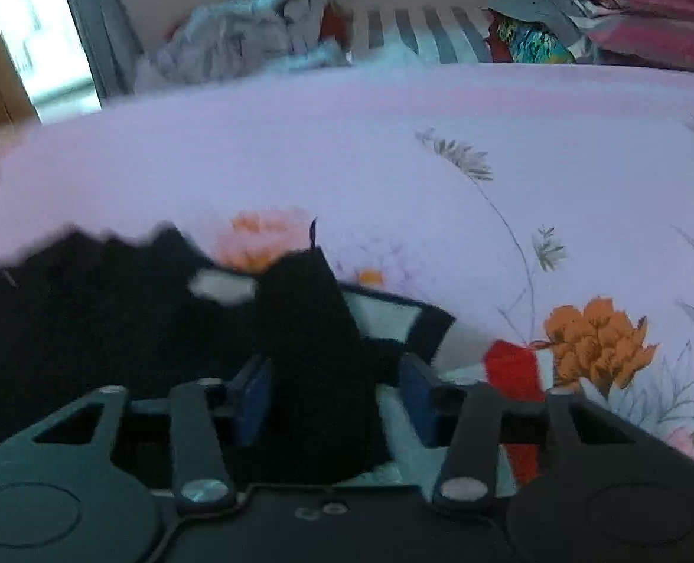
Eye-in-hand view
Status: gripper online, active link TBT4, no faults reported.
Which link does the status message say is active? The active link is TBT4.
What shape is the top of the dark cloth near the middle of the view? It rises to a rough, pointed peak.
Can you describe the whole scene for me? A dark gripper is looking out over a pale pink surface covered in a floral print, with black, white and red fabric lying on it. More folded and rumpled cloth is piled in the background, and there is a bright opening at the upper left.
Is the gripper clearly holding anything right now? Nothing clearly held
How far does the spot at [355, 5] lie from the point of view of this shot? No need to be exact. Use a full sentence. In camera coordinates, the spot at [355, 5] has a depth of 141 cm.
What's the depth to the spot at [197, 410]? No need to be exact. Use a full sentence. Along the camera's viewing axis, the spot at [197, 410] is 8 cm out.
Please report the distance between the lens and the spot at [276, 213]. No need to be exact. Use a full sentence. The camera is separated from the spot at [276, 213] by 25 cm.
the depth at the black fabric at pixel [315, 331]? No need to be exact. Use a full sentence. The distance between the lens and the black fabric at pixel [315, 331] is 16 cm.
